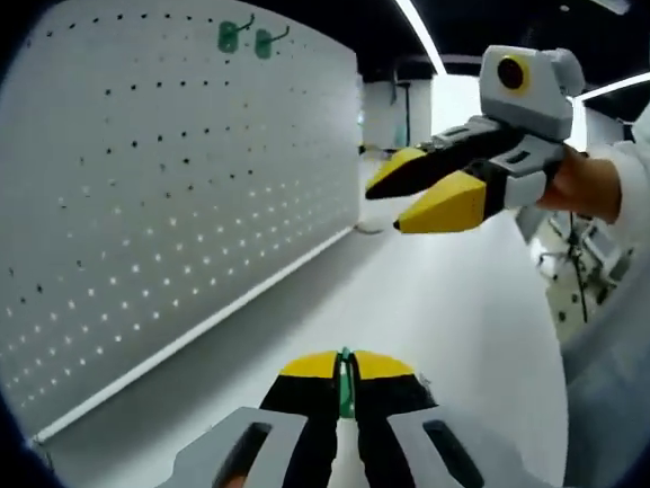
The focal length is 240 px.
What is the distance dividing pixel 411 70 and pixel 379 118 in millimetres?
1476

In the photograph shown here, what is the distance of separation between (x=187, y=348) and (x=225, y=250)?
0.119 metres

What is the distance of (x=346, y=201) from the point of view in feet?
1.480

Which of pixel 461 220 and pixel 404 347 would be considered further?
pixel 404 347

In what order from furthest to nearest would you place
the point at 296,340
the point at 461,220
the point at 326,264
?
the point at 326,264, the point at 296,340, the point at 461,220

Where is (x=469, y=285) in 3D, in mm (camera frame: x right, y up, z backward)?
(195, -58, -280)

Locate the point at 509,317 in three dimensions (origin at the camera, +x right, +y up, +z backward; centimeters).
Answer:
(21.7, -8.9, -21.2)

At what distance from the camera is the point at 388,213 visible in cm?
57.2

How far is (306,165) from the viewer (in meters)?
0.334

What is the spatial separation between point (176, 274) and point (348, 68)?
426mm

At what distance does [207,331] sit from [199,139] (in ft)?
0.668

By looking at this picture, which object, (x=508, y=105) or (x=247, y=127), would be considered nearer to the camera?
(x=508, y=105)

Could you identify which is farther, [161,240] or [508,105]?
[161,240]

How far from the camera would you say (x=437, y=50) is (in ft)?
9.841

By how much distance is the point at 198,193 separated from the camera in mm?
208

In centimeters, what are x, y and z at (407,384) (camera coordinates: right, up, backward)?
(2.7, -4.9, -6.9)

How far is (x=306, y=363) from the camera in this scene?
9.2 cm

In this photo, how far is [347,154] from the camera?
0.417 meters

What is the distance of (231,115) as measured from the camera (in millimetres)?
212

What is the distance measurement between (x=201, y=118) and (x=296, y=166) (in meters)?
0.155

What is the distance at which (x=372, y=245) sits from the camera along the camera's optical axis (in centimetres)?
41.8

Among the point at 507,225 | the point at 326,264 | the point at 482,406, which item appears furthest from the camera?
the point at 507,225

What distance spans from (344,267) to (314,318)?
115 mm
